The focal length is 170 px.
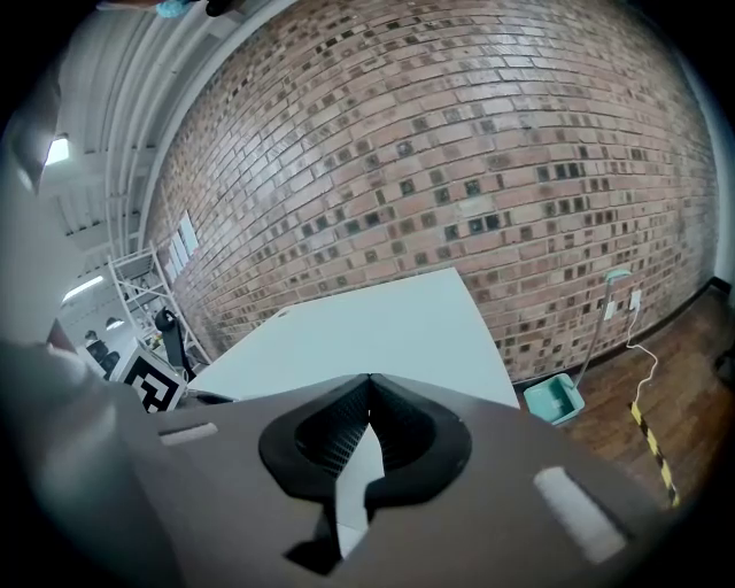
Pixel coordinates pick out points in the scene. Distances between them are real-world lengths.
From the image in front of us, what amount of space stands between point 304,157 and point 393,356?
27.99 inches

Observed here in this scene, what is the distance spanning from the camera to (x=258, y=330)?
2.086ft

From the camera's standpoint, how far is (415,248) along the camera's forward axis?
56.2 cm

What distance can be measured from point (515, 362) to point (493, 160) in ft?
2.652

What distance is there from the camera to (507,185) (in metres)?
0.398

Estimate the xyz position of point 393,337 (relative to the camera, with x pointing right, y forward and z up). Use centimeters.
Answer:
(4.4, 31.4, -8.6)

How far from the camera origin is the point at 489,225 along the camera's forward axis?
1.520ft

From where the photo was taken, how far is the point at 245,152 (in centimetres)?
56.6

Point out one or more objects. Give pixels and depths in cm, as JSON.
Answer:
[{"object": "table", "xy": [368, 322], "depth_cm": 40.1}]

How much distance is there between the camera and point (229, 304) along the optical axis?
40.59 inches

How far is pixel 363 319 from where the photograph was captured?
1.375ft

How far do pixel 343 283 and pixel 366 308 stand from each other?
25.1cm

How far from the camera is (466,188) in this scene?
0.442 metres

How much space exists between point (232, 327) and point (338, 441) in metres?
1.527

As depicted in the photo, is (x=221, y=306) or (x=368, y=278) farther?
(x=221, y=306)

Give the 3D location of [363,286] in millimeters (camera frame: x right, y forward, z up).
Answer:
(-25, 675, 16)

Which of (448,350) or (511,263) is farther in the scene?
(511,263)

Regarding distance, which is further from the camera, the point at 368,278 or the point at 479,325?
the point at 368,278
